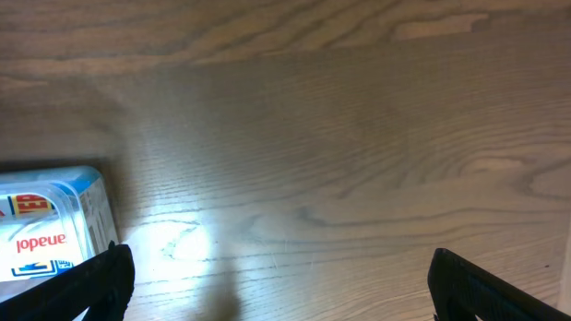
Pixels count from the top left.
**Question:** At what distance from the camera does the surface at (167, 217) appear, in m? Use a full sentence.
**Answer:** From where the picture was taken, the surface at (167, 217) is about 0.345 m away.

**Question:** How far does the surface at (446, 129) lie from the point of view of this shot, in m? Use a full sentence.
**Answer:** The distance between the lens and the surface at (446, 129) is 0.377 m.

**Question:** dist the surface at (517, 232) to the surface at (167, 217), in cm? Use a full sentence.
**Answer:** A string stretched from the surface at (517, 232) to the surface at (167, 217) would measure 48.6 cm.

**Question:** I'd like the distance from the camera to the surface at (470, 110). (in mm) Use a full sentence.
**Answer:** Looking through the camera, the surface at (470, 110) is about 376 mm away.

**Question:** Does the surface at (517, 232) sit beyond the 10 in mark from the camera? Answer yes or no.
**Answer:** yes

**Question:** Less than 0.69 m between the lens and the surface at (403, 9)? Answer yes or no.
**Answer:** yes

